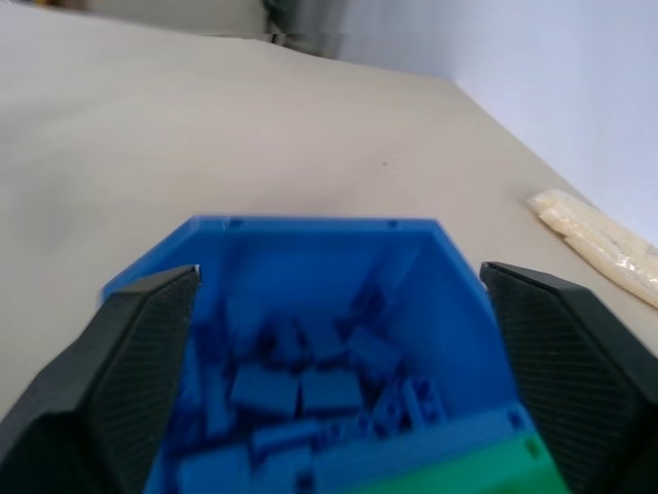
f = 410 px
estimated depth of pixel (308, 379) (centimeters) = 20.2
depth at pixel (582, 305) (centimeters) = 7.1
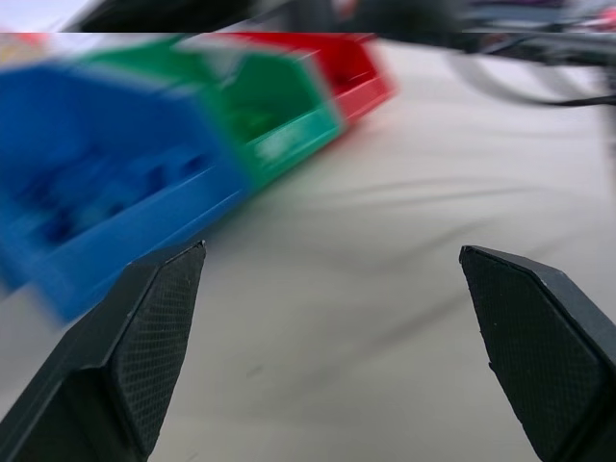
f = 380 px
estimated depth of pixel (506, 273) (centimeters) = 8.1
depth at pixel (181, 188) (centimeters) = 18.7
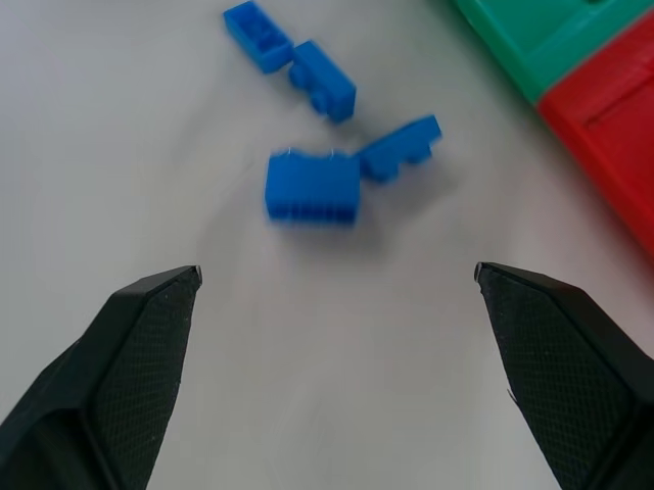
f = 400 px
estimated depth of pixel (463, 204) (centimeters) = 15.0
depth at pixel (381, 143) (centimeters) = 15.1
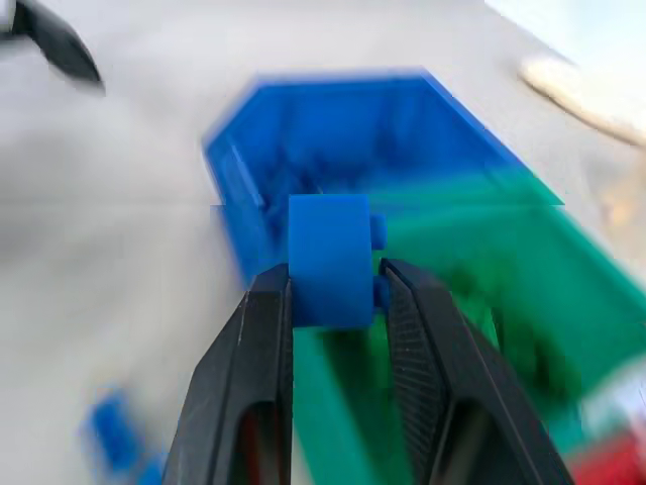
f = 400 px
estimated depth of pixel (464, 160) (centimeters) = 27.5
depth at pixel (289, 307) (centimeters) = 7.6
